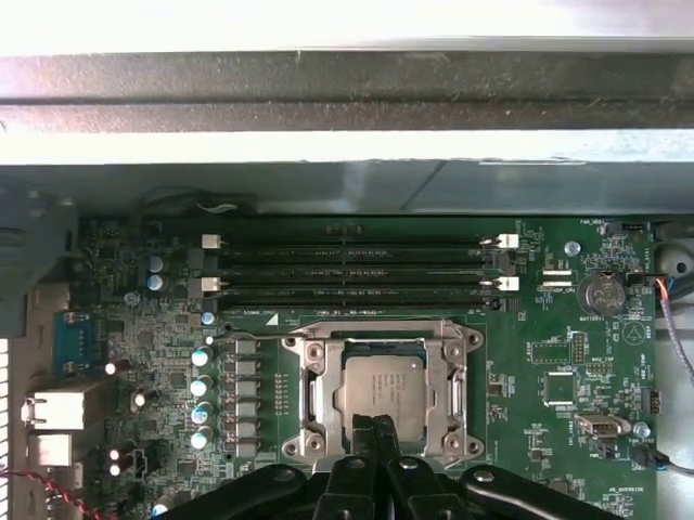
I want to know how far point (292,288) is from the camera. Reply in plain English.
In camera coordinates, point (292,288) has a depth of 0.219 meters.
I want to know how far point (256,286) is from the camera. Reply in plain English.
In camera coordinates, point (256,286) has a depth of 0.218 meters.
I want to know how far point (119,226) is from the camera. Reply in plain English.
In camera coordinates, point (119,226) has a depth of 0.220 meters.
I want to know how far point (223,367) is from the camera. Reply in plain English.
In camera coordinates, point (223,367) has a depth of 0.218 meters.
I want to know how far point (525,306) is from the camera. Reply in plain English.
In camera coordinates, point (525,306) has a depth of 0.221 meters.
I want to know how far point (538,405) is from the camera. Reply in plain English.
In camera coordinates, point (538,405) has a depth of 0.220 meters.
